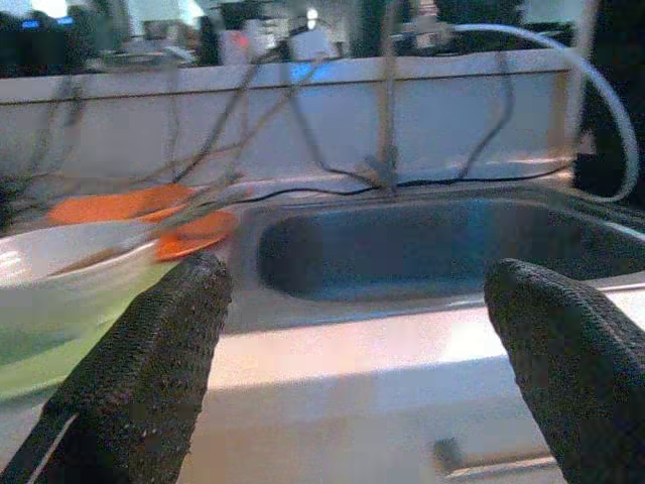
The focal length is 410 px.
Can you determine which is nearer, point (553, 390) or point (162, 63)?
point (553, 390)

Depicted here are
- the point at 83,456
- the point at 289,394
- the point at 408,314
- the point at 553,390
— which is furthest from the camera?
the point at 408,314

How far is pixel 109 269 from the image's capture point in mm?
291

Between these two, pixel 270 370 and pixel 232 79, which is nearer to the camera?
pixel 270 370

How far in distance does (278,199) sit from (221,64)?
9.96 inches

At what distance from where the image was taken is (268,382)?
0.266m

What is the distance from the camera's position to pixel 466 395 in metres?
0.280

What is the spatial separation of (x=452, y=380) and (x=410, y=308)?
74 mm

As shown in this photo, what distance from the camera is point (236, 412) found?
26.6 centimetres

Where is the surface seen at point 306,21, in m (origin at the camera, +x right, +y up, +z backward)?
(-0.030, 0.369, -0.681)

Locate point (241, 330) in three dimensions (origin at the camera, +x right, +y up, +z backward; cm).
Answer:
(-6.6, -7.0, -32.5)

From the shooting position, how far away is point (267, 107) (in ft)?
2.235

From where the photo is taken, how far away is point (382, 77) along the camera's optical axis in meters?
0.669

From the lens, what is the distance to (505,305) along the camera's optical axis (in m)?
0.092

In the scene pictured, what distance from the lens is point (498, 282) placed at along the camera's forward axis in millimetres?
96

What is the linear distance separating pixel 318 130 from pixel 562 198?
40.9 centimetres

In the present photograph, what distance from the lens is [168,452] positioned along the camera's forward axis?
70 mm

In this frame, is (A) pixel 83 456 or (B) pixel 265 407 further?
(B) pixel 265 407

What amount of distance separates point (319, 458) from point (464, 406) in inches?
4.31

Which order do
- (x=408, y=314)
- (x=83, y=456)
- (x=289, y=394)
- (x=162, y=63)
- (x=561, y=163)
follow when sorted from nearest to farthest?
(x=83, y=456)
(x=289, y=394)
(x=408, y=314)
(x=162, y=63)
(x=561, y=163)

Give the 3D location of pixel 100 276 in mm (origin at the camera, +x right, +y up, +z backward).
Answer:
(-158, -24, -288)

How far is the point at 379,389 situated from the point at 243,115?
0.542 m

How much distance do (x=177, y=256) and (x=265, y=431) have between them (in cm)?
26.4
